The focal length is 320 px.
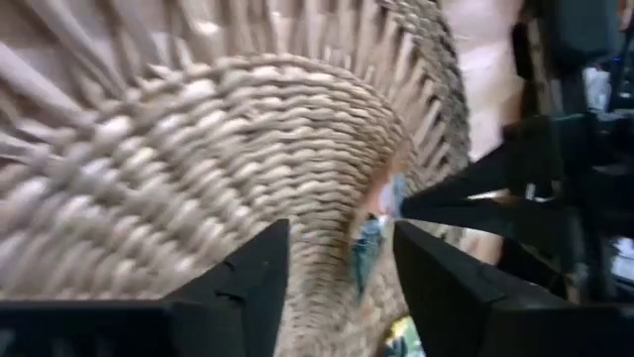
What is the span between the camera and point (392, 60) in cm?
14.6

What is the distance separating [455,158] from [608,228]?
89 millimetres

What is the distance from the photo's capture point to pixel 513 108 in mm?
308

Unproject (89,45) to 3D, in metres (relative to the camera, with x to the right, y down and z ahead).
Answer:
(-0.050, -0.030, 0.069)

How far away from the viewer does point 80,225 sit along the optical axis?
0.247ft

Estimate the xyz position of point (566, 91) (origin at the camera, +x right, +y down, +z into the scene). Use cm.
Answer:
(11.8, -4.3, 15.2)

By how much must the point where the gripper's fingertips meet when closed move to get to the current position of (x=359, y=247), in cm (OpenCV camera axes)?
(0.9, 1.2, 4.2)

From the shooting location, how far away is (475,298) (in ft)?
0.203

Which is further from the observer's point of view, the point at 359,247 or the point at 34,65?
the point at 359,247

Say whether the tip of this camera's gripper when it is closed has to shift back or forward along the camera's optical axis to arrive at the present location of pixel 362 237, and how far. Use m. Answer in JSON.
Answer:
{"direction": "forward", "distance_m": 0.042}

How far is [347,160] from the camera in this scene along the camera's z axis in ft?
0.448

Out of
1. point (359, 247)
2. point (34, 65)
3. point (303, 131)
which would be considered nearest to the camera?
point (34, 65)

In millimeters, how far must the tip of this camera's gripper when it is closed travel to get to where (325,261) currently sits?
36

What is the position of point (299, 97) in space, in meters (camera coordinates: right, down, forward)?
(-0.007, -0.029, 0.113)

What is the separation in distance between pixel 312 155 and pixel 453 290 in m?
0.070

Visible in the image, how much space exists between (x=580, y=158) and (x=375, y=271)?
0.109 m

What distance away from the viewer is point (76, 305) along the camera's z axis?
0.034 m

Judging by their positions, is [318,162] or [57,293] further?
[318,162]

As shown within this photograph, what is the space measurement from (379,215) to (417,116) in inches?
2.28

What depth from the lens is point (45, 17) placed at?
6.4 cm

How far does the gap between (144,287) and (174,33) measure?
0.069m

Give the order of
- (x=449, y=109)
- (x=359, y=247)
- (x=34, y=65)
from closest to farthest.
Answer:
1. (x=34, y=65)
2. (x=359, y=247)
3. (x=449, y=109)

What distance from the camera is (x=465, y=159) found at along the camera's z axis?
0.224 metres

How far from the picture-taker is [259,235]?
0.296 feet

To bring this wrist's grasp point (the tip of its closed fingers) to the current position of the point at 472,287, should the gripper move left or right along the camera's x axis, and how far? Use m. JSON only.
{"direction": "right", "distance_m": 0.020}

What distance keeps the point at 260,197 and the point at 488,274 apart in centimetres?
7.2

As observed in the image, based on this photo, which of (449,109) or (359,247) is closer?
(359,247)
